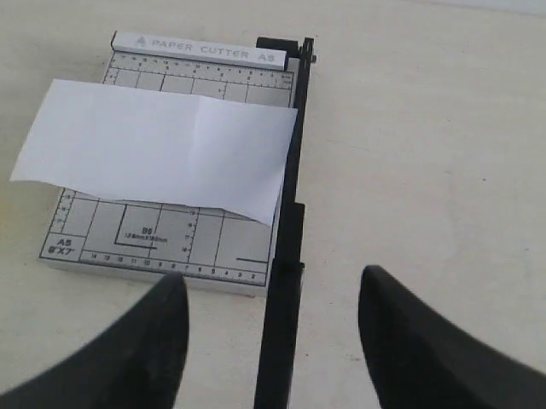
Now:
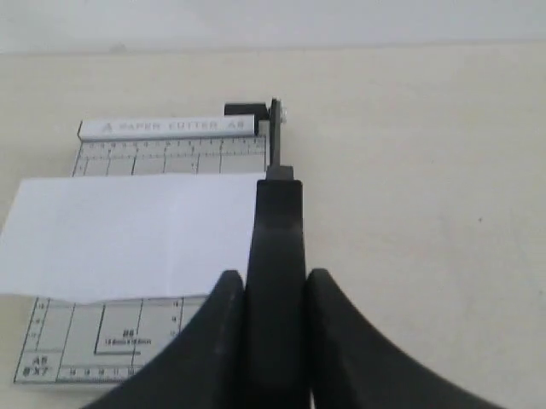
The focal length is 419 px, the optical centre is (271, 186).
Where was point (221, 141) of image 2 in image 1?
[249, 71]
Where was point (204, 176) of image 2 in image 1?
[229, 102]
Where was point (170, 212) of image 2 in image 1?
[194, 131]
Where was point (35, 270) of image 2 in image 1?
[64, 164]
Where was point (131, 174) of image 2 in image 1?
[160, 90]
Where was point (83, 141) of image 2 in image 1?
[115, 51]
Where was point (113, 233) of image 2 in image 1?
[140, 141]
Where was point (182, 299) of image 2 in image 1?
[198, 209]
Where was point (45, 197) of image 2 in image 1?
[78, 98]
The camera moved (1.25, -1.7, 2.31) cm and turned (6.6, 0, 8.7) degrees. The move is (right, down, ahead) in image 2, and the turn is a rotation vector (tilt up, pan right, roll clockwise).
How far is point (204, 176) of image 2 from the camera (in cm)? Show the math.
Match in image 1: (229, 102)
Lens distortion: small
Without the rotation = (229, 102) rotated by (-6.6, 0, -8.7) degrees = (221, 158)
Parallax in y = 158 - 176 = -18 px
Pixels from centre = 158 - 186 = -28 px
Depth = (focal length * move down - pixels from centre * move ahead) / parallax = (419 * (-1.7) - (-28) * 2.31) / (-18) = (-712.3 - (-64.68)) / (-18) = -647.62 / (-18) = 36.0 cm
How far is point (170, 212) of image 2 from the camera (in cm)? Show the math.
Match in image 1: (194, 131)
Lens distortion: small
Without the rotation = (194, 131) rotated by (-6.6, 0, -8.7) degrees = (191, 192)
Parallax in x = 191 - 170 = 21 px
Pixels from centre = 191 - 271 = -80 px
Depth = (focal length * move right - pixels from centre * move ahead) / parallax = (419 * 1.25 - (-80) * 2.31) / 21 = (523.75 - (-184.8)) / 21 = 708.55 / 21 = 33.7 cm
